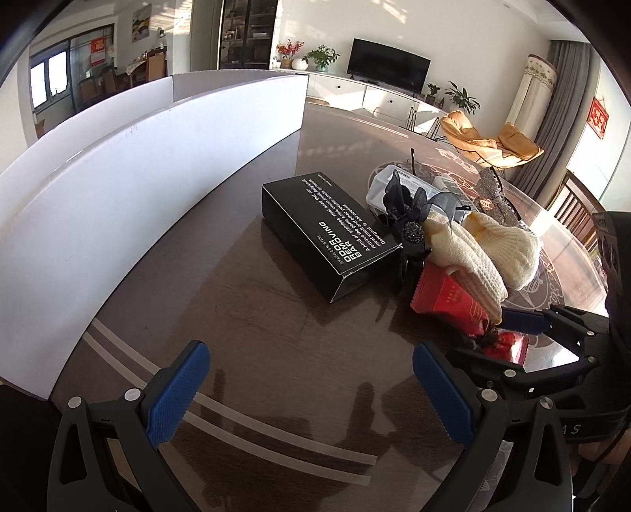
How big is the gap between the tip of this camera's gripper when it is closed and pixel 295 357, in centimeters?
1.8

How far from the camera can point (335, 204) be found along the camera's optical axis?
6.73 inches

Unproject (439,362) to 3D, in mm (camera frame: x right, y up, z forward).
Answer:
(53, -37, 85)

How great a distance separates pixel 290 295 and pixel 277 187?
0.082 m

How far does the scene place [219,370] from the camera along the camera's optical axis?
4.92 inches

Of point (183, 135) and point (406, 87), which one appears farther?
point (406, 87)

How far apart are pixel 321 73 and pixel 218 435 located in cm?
306.7

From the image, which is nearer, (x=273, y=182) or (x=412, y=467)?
(x=412, y=467)

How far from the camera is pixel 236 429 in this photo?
0.106m

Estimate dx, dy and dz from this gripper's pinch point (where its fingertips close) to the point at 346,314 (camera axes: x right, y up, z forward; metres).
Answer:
(0.025, 0.007, 0.029)

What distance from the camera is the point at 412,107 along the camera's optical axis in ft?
6.542

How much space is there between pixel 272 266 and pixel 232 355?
7.1 centimetres

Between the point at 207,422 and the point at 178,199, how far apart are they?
0.170 meters

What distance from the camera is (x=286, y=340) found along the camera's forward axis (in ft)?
0.469

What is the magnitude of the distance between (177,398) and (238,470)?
60 mm

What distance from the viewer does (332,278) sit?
5.69 inches

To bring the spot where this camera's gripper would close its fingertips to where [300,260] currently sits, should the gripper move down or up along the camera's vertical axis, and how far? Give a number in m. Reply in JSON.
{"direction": "up", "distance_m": 0.044}

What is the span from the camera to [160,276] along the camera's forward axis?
15.6 cm

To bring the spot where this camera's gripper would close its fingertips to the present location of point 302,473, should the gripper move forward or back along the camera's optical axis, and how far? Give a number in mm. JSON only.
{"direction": "back", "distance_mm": 35}

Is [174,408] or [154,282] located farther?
[154,282]

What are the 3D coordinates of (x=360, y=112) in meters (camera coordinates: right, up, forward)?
(0.581, 1.826, 2.280)

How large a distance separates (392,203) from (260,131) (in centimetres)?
18.4

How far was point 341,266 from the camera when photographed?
0.139 meters

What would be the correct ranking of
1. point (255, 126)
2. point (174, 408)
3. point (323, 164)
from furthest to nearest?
point (323, 164) > point (255, 126) > point (174, 408)

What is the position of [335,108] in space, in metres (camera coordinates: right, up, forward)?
(0.064, 0.405, 0.496)

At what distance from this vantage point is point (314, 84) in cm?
217.3

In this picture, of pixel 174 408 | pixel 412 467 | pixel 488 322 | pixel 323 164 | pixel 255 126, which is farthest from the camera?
pixel 323 164
